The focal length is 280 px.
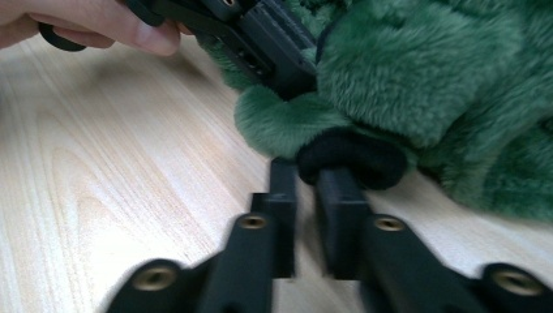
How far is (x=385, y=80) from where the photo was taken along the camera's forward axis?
10.1cm

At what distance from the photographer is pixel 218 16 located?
11.3cm

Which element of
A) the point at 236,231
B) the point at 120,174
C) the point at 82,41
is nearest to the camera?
the point at 236,231

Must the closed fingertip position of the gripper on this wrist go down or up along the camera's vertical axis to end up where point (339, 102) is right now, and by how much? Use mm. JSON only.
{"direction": "up", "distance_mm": 28}

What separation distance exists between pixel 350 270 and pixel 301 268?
3.7 centimetres

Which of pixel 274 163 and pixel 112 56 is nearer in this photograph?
pixel 274 163

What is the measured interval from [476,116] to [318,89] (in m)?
0.059

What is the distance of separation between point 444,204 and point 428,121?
0.122 feet

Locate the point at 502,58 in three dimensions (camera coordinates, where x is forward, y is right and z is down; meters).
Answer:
(0.092, 0.074, -0.032)

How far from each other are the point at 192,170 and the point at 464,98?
11.7cm

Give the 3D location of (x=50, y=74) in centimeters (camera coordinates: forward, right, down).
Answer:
(20.1, -16.1, -5.8)

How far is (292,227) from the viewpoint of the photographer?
74 millimetres

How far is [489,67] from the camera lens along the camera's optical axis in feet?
0.303

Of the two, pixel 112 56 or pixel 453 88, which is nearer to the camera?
pixel 453 88

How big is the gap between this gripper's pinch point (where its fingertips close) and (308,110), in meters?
0.026

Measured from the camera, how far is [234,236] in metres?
0.063

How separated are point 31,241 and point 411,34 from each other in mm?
185

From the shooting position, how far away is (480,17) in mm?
94

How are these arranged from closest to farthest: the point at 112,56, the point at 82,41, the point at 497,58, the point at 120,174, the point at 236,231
1. the point at 236,231
2. the point at 497,58
3. the point at 120,174
4. the point at 82,41
5. the point at 112,56

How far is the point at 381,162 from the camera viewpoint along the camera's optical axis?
0.088 m

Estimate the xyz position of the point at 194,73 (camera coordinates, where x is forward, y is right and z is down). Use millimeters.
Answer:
(177, -51, -52)

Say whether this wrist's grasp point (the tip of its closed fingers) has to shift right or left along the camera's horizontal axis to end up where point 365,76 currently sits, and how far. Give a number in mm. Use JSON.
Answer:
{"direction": "right", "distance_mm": 24}

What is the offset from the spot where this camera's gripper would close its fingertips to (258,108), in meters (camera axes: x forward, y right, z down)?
(0.009, -0.016, -0.027)

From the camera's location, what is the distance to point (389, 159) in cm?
8.8

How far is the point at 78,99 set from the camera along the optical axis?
0.182 meters

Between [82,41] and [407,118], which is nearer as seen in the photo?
[407,118]

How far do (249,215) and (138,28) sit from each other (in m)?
0.112
